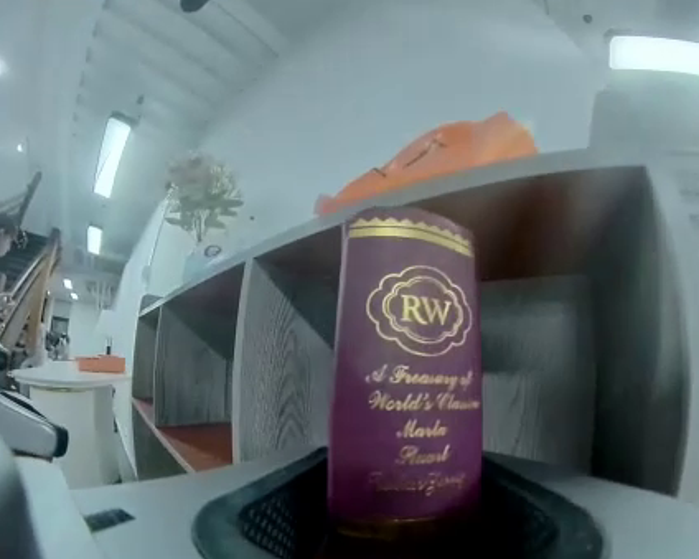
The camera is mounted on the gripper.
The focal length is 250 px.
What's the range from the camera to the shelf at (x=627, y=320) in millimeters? 82
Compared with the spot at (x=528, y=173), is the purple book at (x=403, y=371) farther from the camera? No.
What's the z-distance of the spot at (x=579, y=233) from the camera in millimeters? 111
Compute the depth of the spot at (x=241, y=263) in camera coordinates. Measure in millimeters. 222
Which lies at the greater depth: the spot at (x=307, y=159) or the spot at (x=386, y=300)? spot at (x=307, y=159)
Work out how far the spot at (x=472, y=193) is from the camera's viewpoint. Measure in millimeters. 109
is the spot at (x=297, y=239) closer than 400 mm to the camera Yes.
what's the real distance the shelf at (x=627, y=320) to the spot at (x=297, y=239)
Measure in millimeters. 209
